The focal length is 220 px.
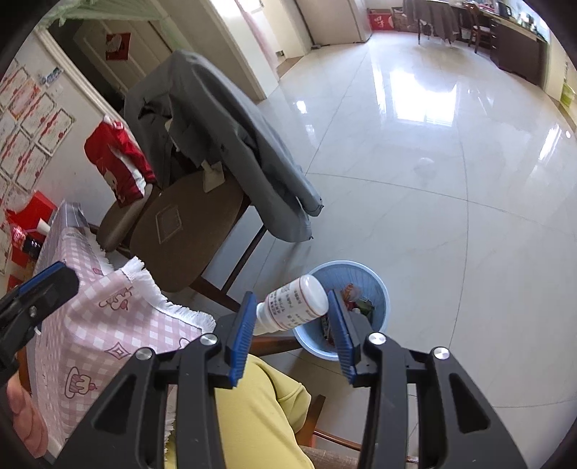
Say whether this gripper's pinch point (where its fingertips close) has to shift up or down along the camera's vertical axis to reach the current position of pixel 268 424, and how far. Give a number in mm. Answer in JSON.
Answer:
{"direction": "down", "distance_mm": 219}

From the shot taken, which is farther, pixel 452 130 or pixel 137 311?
pixel 452 130

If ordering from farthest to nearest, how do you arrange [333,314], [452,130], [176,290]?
[452,130]
[176,290]
[333,314]

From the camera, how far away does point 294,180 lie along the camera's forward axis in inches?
22.83

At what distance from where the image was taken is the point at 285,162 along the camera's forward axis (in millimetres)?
524

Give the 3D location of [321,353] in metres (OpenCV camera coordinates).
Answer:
(0.072, 0.261, 0.471)

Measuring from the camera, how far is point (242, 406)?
0.806 feet

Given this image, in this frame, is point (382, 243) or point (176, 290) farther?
point (382, 243)

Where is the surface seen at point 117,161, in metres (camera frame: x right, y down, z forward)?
(-0.738, -0.342, 0.687)

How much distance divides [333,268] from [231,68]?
187.5 cm

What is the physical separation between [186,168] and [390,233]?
0.81 metres

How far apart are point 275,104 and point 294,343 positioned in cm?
170.7

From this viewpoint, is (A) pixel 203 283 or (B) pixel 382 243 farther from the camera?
(B) pixel 382 243

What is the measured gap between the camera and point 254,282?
0.90 metres

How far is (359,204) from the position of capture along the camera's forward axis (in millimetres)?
898

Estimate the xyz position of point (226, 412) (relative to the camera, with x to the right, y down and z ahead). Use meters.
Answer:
(-0.090, 0.238, 0.234)

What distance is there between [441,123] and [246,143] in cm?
120.9

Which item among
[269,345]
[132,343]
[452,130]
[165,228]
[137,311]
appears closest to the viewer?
[132,343]

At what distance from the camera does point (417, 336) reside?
23.55 inches

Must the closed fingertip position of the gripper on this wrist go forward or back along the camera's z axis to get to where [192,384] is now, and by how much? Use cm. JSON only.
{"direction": "back", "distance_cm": 7.6}

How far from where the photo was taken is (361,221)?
860 mm

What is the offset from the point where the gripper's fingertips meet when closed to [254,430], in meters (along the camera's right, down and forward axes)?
(-0.050, 0.220, 0.088)

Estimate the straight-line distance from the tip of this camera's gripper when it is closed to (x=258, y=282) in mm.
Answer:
787

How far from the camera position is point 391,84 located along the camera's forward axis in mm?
1244

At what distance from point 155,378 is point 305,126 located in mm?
1461

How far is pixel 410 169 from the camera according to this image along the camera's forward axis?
2.898 ft

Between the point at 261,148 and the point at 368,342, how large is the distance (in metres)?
0.46
